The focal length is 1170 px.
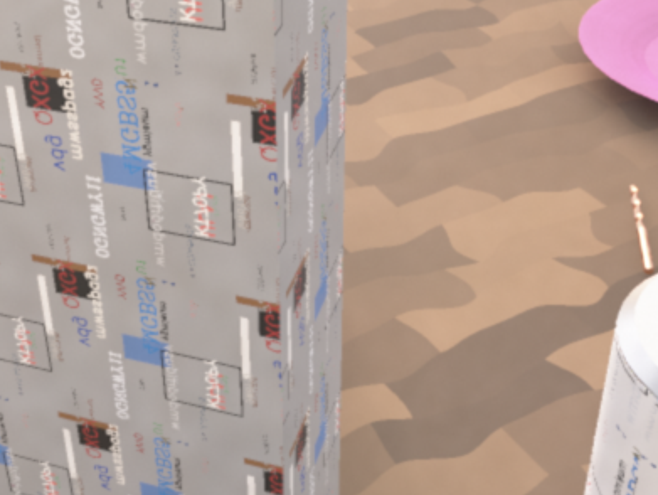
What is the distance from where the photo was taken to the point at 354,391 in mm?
464

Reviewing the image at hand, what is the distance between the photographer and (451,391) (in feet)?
1.528

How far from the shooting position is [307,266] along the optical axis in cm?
28.1

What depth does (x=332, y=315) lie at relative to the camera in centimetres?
31.9

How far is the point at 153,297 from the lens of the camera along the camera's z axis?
272 mm

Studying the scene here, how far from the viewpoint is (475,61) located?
0.681 m

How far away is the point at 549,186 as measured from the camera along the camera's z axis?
580 millimetres
